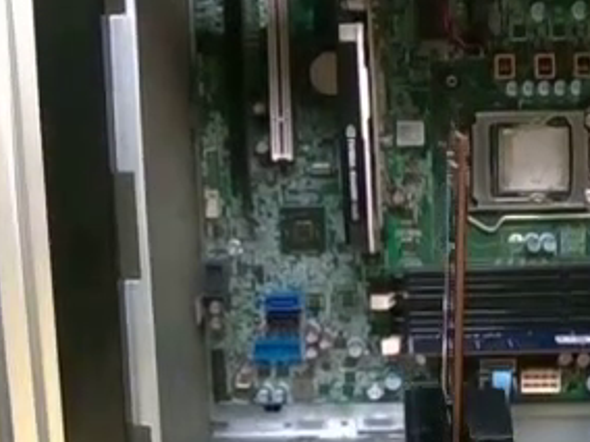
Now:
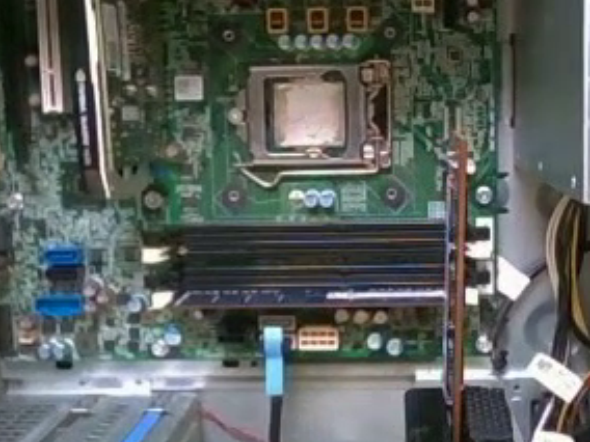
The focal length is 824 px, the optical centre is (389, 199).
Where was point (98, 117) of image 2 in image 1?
[368, 172]
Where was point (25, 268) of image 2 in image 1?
[242, 313]
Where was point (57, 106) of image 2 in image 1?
[286, 154]
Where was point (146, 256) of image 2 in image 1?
[375, 302]
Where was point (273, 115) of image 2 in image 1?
[497, 160]
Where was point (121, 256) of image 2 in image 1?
[339, 300]
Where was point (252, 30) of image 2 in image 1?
[476, 75]
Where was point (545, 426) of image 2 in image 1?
out of view
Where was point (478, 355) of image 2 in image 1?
out of view
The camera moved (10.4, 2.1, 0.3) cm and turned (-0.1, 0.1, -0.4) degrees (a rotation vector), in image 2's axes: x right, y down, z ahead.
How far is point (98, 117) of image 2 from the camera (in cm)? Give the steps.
Match in image 1: (368, 172)
Lens distortion: small
Corrected for the turn = (368, 172) rotated by (0.1, -0.1, 0.4) degrees = (367, 170)
Parallax in x = 367 - 98 = 269 px
Pixels from centre = 367 - 389 = -22 px
Depth = (focal length · move right - pixels from centre · move ahead) / parallax = (824 · 10.4 - (-22) · 0.3) / 269 = (8569.6 - (-6.6)) / 269 = 8576.2 / 269 = 31.9 cm
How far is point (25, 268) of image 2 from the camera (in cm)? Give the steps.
Match in image 1: (242, 313)
Lens distortion: small
Corrected for the turn = (242, 313) rotated by (0.1, -0.1, 0.4) degrees = (240, 311)
Parallax in x = 240 - 25 = 215 px
Pixels from centre = 240 - 389 = -149 px
Depth = (focal length · move right - pixels from centre · move ahead) / parallax = (824 · 10.4 - (-149) · 0.3) / 215 = (8569.6 - (-44.7)) / 215 = 8614.3 / 215 = 40.1 cm
